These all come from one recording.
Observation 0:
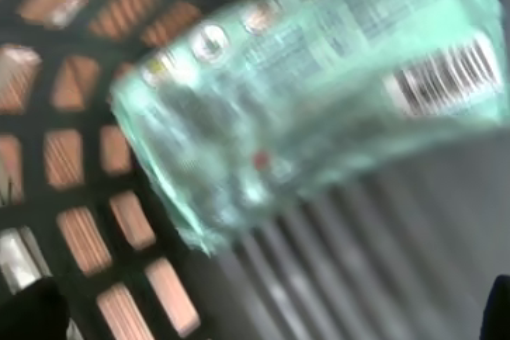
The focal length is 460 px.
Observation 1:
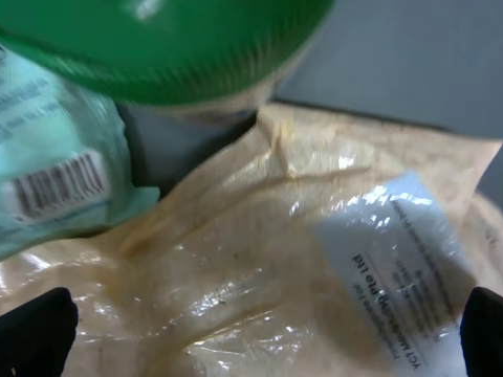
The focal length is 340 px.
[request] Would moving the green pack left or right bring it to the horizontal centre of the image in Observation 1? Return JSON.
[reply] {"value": "right"}
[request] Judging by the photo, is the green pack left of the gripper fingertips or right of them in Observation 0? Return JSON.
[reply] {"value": "right"}
